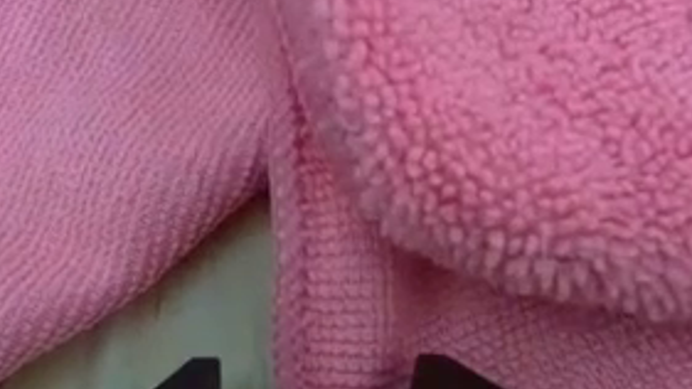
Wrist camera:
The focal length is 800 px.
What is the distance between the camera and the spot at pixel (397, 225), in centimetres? 9.8
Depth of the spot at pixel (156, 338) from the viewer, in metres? 0.112
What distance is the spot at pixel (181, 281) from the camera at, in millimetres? 115
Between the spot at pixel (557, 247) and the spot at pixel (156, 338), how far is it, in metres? 0.056
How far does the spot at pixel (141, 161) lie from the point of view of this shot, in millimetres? 117
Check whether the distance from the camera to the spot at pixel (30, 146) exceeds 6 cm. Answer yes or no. yes
